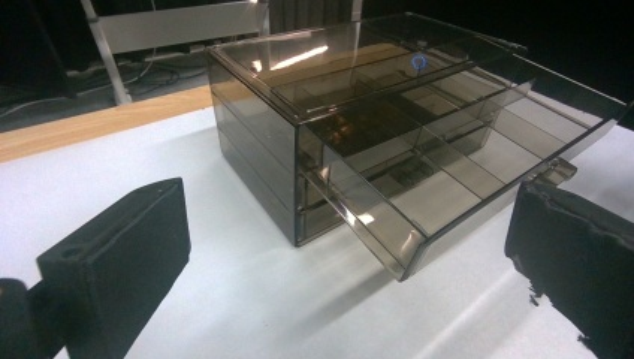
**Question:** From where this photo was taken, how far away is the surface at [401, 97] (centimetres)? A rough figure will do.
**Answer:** 21 cm.

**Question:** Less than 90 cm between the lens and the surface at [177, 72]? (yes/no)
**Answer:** No.

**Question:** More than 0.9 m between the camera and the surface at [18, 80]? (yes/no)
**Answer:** Yes.

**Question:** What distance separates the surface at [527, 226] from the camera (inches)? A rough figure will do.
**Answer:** 3 in.

